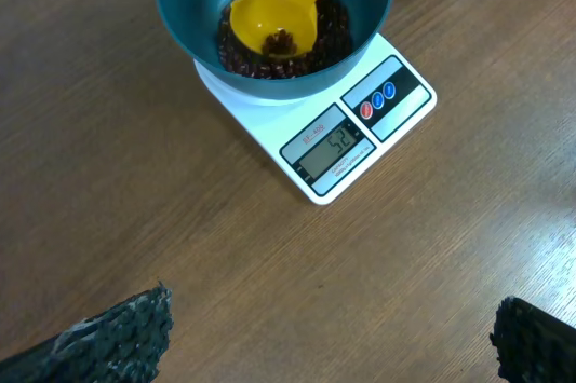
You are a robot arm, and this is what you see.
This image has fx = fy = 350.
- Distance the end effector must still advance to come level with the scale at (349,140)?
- Approximately 230 millimeters
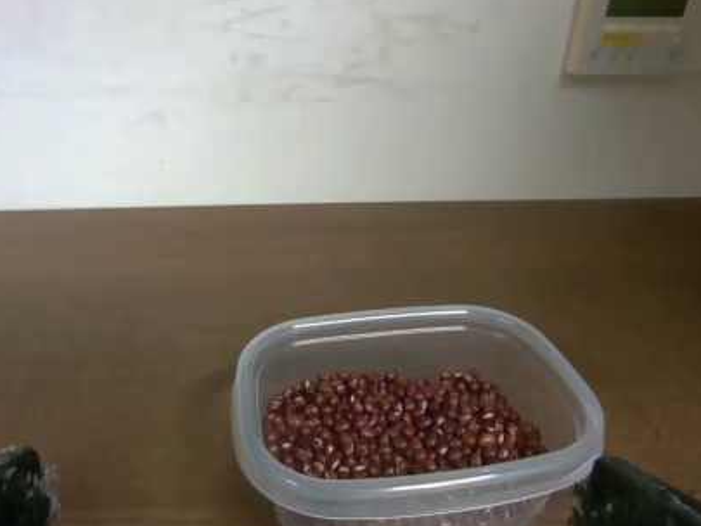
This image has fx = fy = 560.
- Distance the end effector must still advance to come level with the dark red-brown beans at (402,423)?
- Approximately 153 millimeters
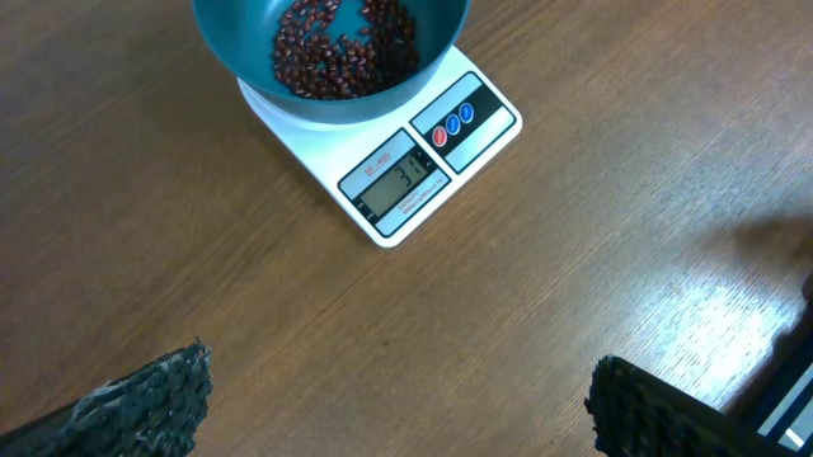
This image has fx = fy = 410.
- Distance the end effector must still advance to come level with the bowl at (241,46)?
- Approximately 234 millimeters
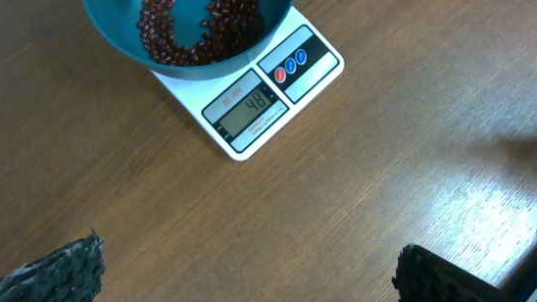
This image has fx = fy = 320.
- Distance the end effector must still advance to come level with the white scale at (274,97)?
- Approximately 233 millimeters
